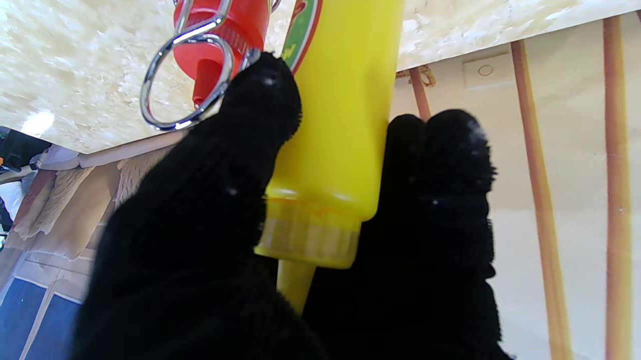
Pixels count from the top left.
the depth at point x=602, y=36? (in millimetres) 237 millimetres from the camera.
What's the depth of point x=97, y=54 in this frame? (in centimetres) It's about 33.5 centimetres away.
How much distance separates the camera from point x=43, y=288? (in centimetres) The depth is 51.2 centimetres.
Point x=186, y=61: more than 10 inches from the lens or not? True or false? False.
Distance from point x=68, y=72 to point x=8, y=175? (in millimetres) Close to 674 millimetres.
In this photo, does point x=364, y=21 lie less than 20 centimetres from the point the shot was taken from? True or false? True.
